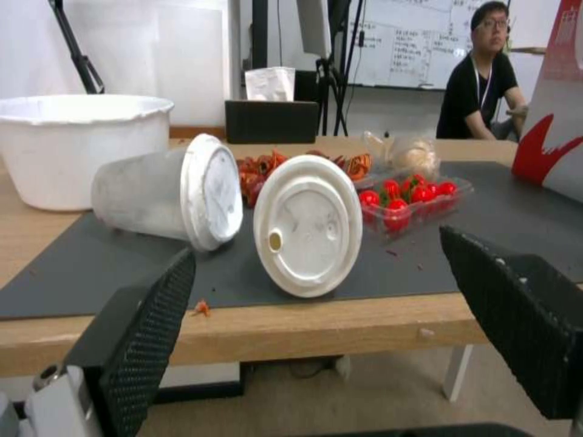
The real-world length of the frosted lidded cup @ x=152, y=194 comes to approximately 15.6cm.
The blue-white paper cup @ x=308, y=226 sits 23.3cm from the camera.
Seen from the camera, the frosted lidded cup @ x=152, y=194 lies at a depth of 28.2cm.
